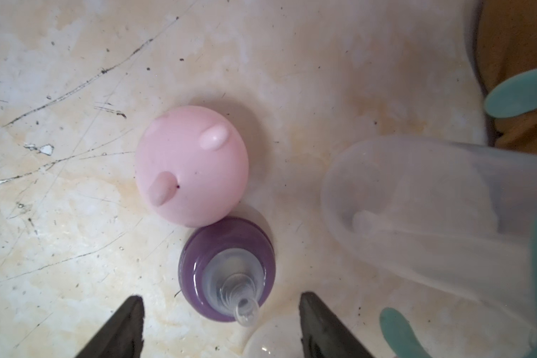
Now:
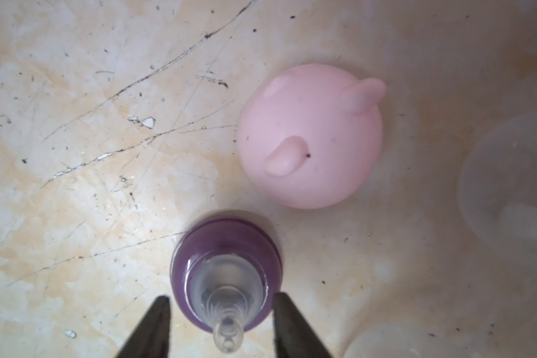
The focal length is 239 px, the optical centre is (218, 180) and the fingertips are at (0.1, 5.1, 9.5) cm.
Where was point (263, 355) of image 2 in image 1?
out of view
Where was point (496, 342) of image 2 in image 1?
[363, 322]
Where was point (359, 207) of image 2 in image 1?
[248, 219]
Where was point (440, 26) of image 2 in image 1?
[300, 73]
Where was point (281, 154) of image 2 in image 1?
[155, 186]
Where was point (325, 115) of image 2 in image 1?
[188, 153]
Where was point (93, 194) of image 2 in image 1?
out of view
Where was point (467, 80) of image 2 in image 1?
[322, 115]
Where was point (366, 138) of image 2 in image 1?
[225, 169]
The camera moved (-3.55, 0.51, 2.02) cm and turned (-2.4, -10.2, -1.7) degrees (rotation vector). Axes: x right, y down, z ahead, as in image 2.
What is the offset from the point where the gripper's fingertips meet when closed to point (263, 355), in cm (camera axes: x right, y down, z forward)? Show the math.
In image 1: out of view, so can't triangulate
Estimated depth ≈ 16.3 cm
Right of the camera ≈ 3.1 cm
Down from the camera ≈ 11.2 cm
Offset = (right, down, depth) - fingertips = (3.1, 11.2, 16.3) - (0.1, 5.1, 9.5) = (3.0, 6.1, 6.8) cm
Between the fingers? no
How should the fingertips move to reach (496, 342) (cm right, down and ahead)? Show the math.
In image 1: (363, 322)
Lens distortion: small
Without the rotation = (363, 322) rotated by (2.4, 10.2, 1.7) degrees = (419, 332)
Disparity in x = 419 - 496 = -77 px
Pixels from centre = 419 - 218 = 201 px
Depth = (focal length · move right - pixels from centre · move ahead) / disparity = (239 · (-3.55) - 201 · 2.02) / (-77) = (-848.45 - 406.02) / (-77) = -1254.47 / (-77) = 16.3 cm
Right of the camera ≈ 19.0 cm
Down from the camera ≈ 10.5 cm
Offset = (right, down, depth) - fingertips = (19.0, 10.5, 16.3) - (0.1, 5.1, 9.5) = (18.9, 5.4, 6.8) cm
Between the fingers? no
